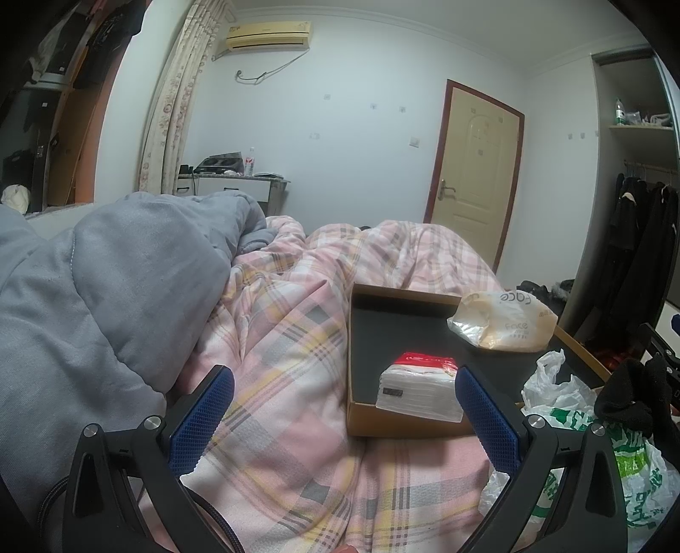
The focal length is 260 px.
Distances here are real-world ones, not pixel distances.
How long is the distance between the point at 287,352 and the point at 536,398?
0.18m

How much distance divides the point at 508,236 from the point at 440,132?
1.19 m

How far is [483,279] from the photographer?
0.64 m

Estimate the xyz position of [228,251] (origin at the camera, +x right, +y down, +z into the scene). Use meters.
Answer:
(-0.143, -0.046, 0.301)

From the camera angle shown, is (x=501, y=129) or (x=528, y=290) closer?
(x=528, y=290)

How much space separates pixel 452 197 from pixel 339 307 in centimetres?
225.3

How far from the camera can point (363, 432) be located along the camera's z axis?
15.8 centimetres

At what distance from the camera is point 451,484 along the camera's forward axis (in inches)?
4.43

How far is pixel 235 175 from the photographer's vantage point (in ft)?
5.26

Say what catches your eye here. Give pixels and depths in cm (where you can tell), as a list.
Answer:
- red-and-white tissue pack (421,389): 13.4 cm
- white-green plastic bag (636,461)
- brown cardboard tray (359,419): 15.3 cm
- grey duvet (98,298)
- pink plaid quilt (281,340): 17.3 cm

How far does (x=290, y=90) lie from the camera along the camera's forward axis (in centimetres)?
171.5

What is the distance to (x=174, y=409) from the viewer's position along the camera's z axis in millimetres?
68

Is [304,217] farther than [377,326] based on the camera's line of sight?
Yes

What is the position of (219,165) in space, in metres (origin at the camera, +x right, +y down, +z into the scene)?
(-0.970, -0.960, 1.710)

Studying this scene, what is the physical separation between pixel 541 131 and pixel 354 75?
1.78 m

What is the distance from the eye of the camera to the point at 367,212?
2137mm

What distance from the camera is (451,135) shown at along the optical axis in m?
1.87

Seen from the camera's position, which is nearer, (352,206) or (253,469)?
(253,469)
